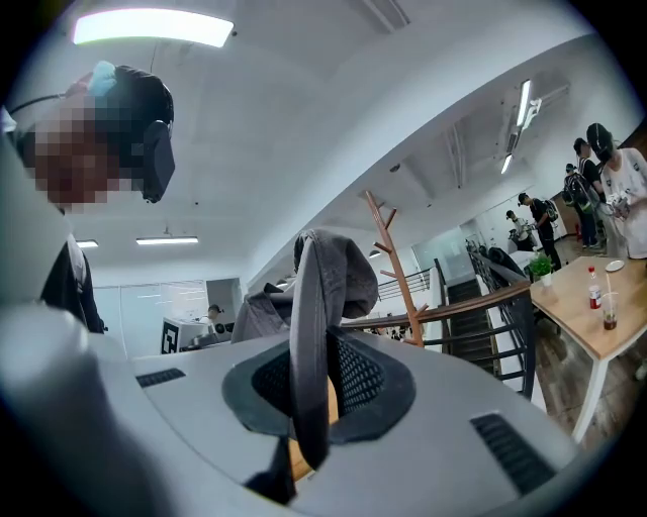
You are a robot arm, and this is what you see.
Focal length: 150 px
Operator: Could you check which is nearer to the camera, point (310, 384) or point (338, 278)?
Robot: Point (310, 384).
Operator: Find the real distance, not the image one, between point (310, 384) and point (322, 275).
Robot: Approximately 2.9 inches.
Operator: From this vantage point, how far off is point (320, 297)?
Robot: The depth is 4.1 inches.
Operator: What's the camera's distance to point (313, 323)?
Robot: I'd estimate 3.8 inches.
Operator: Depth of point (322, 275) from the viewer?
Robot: It's roughly 4.3 inches from the lens.
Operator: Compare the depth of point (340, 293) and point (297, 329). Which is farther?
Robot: The more distant is point (340, 293).
